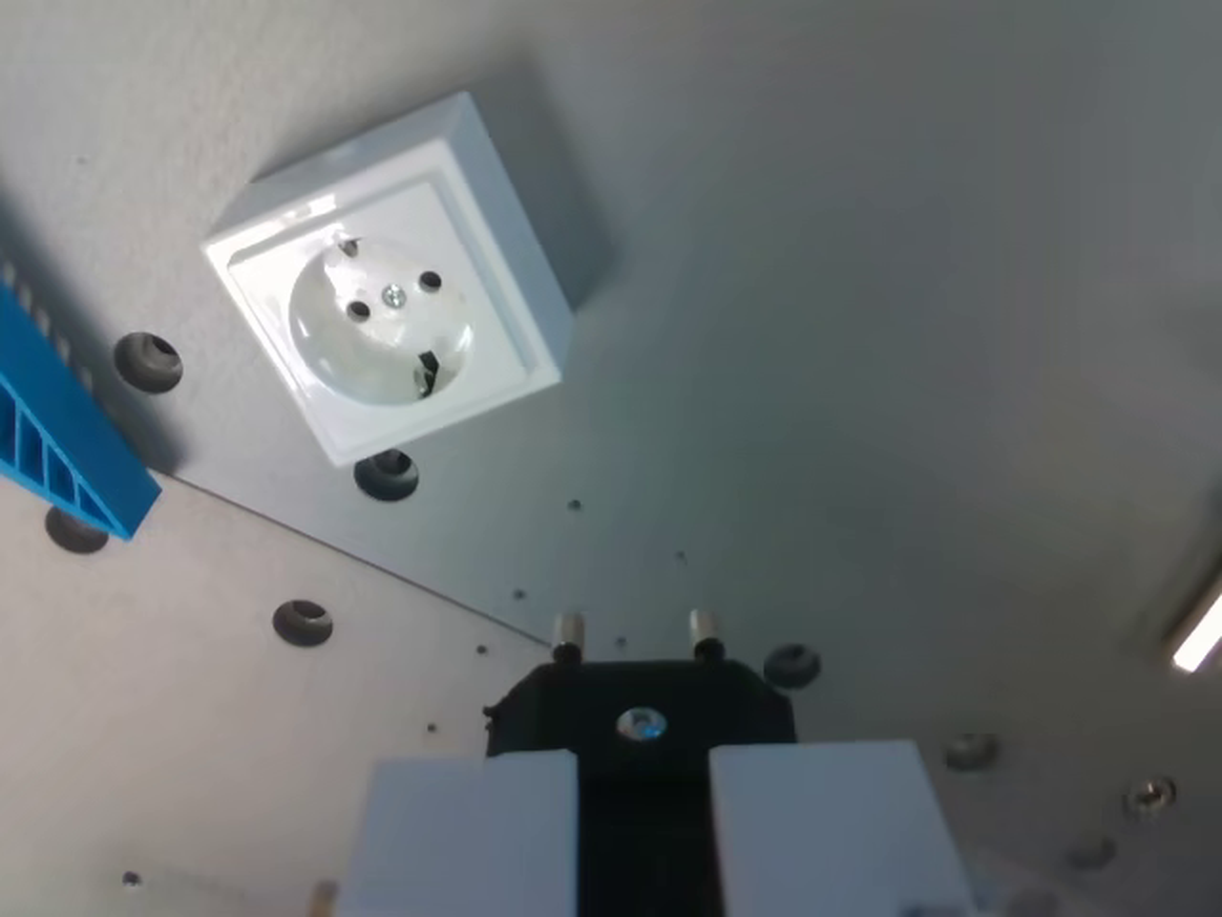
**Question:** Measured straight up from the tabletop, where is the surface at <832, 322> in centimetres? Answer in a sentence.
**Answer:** It's 0 cm up.

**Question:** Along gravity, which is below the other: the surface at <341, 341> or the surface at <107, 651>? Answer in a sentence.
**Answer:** The surface at <107, 651> is lower.

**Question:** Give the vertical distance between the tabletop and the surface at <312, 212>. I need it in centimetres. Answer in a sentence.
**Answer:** It's 5 cm up.

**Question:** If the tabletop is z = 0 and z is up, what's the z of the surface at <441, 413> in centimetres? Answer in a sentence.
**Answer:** It's 5 cm up.

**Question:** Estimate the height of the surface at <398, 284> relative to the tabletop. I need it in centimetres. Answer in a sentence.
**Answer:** Its height is 4 cm.

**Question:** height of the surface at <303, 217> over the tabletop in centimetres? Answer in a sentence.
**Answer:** Its height is 5 cm.

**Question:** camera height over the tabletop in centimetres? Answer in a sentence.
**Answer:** The camera is at 30 cm.

